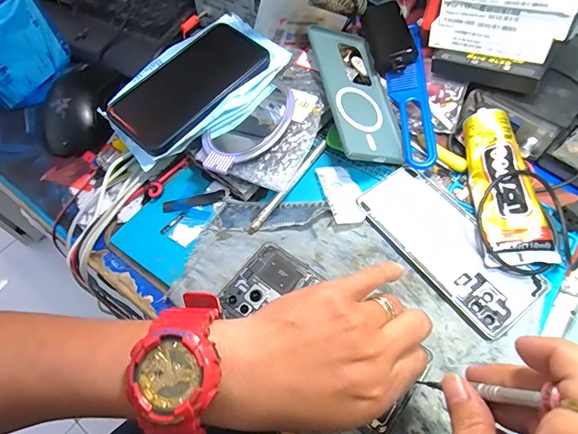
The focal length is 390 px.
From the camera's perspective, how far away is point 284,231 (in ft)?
1.175

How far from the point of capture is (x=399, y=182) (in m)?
0.379

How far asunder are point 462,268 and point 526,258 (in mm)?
51

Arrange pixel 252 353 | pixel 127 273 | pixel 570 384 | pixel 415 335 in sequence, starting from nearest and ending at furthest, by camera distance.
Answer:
pixel 570 384 → pixel 252 353 → pixel 415 335 → pixel 127 273

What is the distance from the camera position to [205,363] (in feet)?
0.662

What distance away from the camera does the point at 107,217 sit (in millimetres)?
372

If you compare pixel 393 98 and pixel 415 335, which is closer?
pixel 415 335

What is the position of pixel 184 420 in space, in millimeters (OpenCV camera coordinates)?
(-52, 101, 195)

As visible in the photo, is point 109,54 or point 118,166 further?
point 109,54

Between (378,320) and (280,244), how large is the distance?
12.9cm

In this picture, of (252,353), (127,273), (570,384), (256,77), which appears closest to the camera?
(570,384)

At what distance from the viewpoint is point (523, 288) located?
0.318 m

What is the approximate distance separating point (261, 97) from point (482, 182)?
0.229 meters

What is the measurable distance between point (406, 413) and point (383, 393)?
7.1 centimetres

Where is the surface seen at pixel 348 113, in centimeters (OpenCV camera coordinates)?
(5.9, -10.1, 38.5)

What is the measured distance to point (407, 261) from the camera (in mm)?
340

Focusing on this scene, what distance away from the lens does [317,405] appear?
8.68 inches

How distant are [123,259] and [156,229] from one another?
0.134ft

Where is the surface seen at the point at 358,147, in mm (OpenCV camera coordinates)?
(65, -64, 363)

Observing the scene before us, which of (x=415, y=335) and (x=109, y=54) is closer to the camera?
(x=415, y=335)

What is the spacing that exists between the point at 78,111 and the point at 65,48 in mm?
127

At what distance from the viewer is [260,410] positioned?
216 mm

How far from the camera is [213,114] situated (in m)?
0.375
